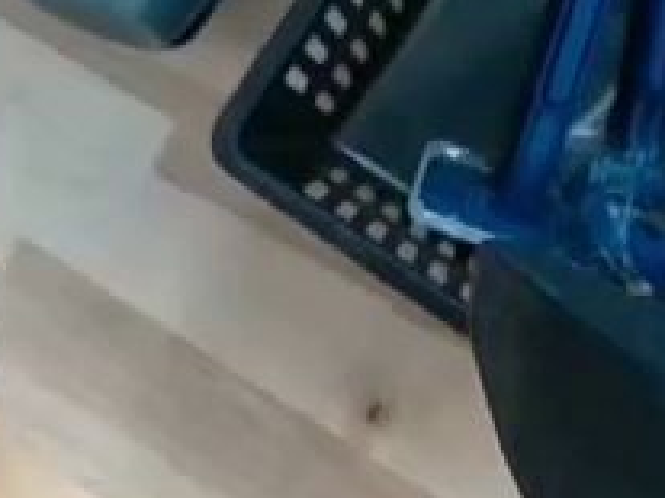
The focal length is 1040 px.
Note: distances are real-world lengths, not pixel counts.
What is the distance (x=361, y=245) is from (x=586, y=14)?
7.7cm

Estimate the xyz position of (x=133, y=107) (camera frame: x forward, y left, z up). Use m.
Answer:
(0.251, 0.049, 0.034)

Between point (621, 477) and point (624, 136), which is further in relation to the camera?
point (624, 136)

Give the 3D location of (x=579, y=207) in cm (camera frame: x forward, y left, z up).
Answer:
(22.7, -5.0, 0.9)

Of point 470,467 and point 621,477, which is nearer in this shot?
point 621,477

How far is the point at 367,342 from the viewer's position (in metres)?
0.25

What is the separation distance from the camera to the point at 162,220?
0.826 feet

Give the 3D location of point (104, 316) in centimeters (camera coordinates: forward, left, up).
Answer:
(25.3, 5.6, -1.7)

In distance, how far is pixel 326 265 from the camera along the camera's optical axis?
250mm

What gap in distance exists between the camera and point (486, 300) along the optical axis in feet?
0.36

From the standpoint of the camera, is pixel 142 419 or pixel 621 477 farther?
pixel 142 419

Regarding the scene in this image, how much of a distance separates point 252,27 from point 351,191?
0.05 m

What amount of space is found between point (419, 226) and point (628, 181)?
0.04m

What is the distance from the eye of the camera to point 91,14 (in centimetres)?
17.3

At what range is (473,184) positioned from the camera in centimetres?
23.9

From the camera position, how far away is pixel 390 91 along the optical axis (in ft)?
0.80

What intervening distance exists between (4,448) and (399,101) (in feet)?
0.42

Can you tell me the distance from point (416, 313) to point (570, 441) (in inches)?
6.13

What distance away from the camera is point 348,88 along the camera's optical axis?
0.24 metres

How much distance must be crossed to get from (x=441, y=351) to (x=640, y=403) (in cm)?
16.7

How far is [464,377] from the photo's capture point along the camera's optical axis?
9.82 inches
